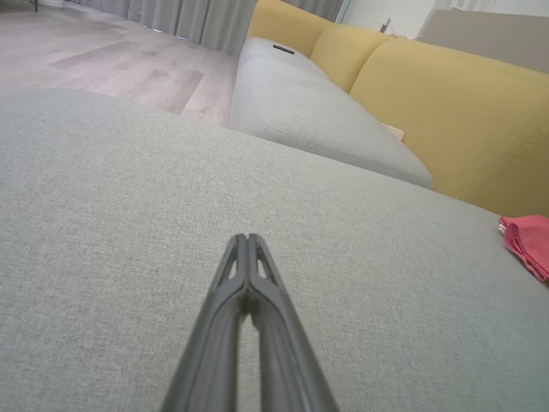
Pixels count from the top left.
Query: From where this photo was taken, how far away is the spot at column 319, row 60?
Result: 7.8 feet
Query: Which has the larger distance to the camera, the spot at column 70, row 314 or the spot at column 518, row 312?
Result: the spot at column 518, row 312
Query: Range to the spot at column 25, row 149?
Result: 0.8 feet
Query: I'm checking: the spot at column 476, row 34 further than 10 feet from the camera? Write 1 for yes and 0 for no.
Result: 0
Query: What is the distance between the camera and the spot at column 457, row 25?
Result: 4.9 feet
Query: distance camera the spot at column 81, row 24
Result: 7.3 feet
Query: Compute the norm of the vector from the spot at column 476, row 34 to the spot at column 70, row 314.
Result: 5.9 feet
